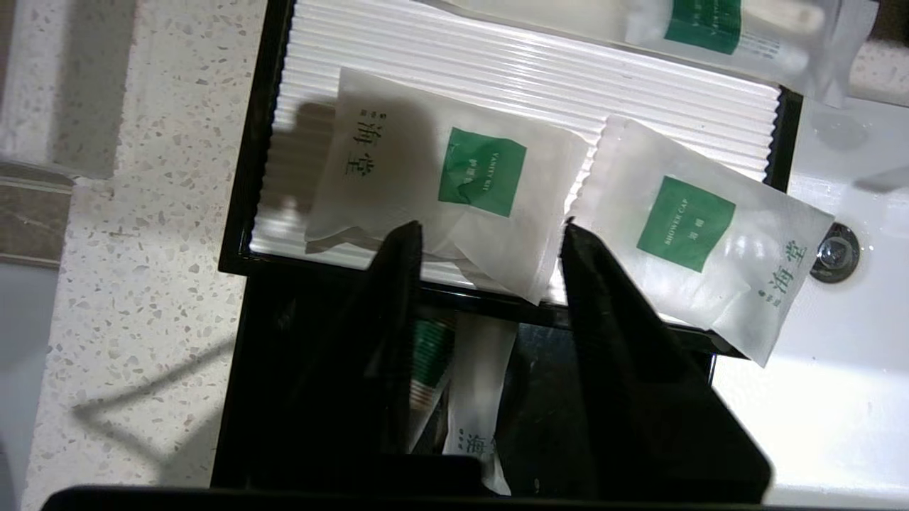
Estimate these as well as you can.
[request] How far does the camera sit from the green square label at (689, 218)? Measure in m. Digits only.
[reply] 0.182
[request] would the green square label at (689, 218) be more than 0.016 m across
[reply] yes
